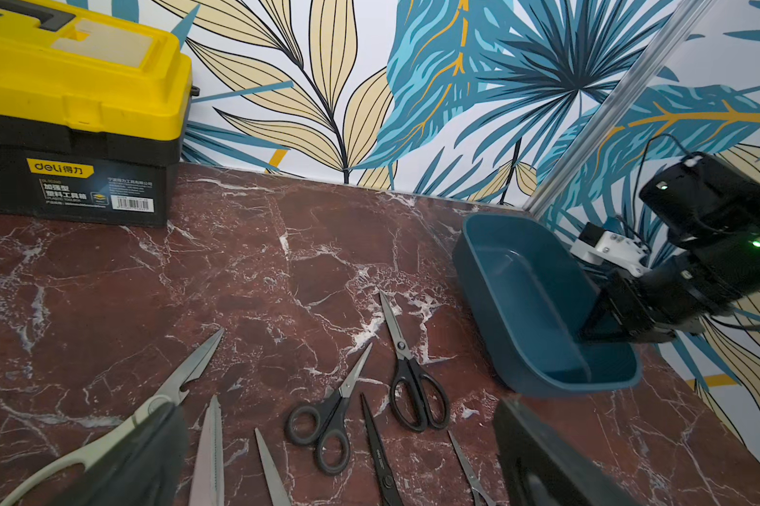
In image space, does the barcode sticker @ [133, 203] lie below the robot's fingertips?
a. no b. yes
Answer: a
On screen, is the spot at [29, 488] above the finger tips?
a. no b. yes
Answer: a
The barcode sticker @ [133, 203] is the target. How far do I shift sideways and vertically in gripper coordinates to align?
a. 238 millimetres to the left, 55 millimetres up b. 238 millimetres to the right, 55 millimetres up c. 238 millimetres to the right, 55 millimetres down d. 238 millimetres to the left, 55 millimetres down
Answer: d
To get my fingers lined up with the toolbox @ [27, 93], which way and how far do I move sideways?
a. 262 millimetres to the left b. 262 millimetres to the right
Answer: a
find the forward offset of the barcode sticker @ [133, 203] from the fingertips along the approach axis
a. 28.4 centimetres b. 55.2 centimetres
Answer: a
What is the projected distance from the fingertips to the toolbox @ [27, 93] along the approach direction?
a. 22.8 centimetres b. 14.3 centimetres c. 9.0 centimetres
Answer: a
